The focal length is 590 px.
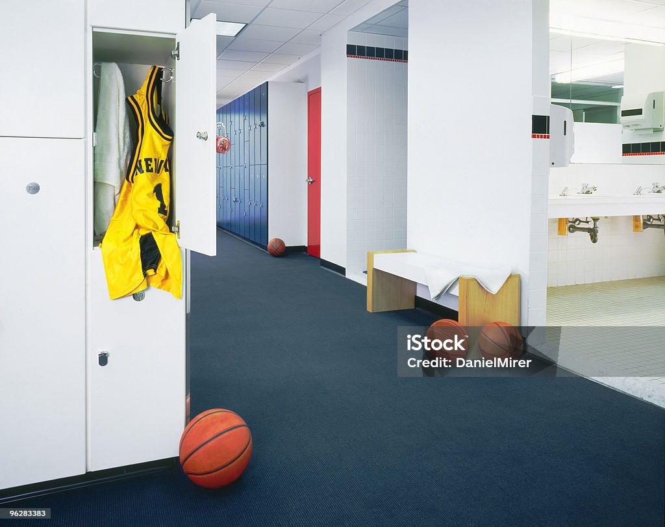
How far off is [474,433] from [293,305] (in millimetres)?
2743

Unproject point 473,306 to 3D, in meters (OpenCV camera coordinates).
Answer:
(0.88, 0.27, 3.69)

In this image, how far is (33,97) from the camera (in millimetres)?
1900

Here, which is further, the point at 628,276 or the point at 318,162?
the point at 318,162

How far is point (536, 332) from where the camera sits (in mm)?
3721

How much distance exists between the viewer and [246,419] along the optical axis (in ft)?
8.69

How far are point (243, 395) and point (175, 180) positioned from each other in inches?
47.0

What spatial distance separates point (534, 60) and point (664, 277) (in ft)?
10.9

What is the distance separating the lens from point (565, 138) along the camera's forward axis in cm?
382

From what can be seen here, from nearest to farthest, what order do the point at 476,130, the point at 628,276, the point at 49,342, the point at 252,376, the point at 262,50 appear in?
the point at 49,342
the point at 252,376
the point at 476,130
the point at 628,276
the point at 262,50

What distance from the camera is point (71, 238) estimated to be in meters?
2.00

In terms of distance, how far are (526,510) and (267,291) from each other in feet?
13.0

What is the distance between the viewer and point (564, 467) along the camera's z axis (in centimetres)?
221

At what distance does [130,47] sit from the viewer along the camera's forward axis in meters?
2.25

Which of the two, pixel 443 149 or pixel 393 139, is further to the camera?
pixel 393 139

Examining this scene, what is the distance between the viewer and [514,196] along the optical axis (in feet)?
12.3

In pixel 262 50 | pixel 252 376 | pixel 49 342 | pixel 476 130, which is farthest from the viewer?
pixel 262 50

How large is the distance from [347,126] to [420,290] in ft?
7.41

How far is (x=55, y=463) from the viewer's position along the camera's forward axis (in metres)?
2.04

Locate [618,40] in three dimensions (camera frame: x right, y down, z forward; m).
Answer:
(2.59, -2.01, 5.32)

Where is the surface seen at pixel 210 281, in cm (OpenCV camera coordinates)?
(-129, 18, 620)

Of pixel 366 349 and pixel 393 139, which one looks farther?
pixel 393 139

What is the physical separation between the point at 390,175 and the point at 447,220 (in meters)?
2.18
